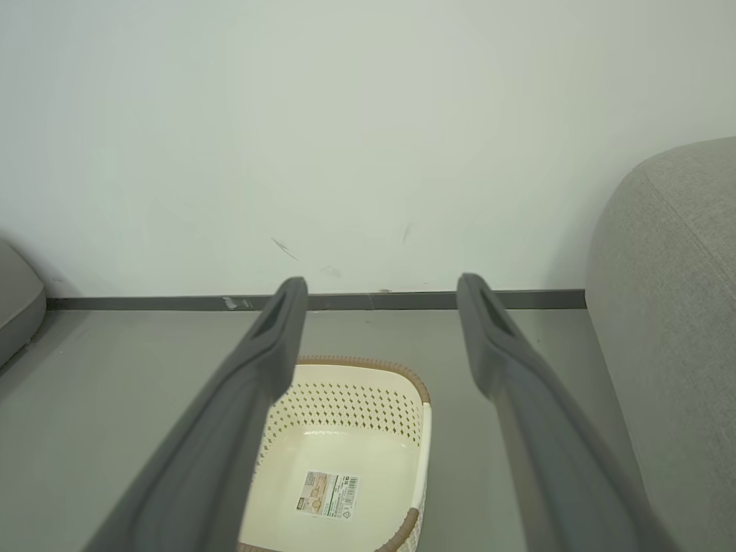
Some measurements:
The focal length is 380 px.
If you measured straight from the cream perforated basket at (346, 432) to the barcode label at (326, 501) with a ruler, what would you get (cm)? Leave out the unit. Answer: 10
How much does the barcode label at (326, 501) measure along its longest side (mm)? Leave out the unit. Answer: 79
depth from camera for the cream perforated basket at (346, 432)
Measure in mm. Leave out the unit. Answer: 582
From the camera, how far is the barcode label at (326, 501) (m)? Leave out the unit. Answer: 0.51
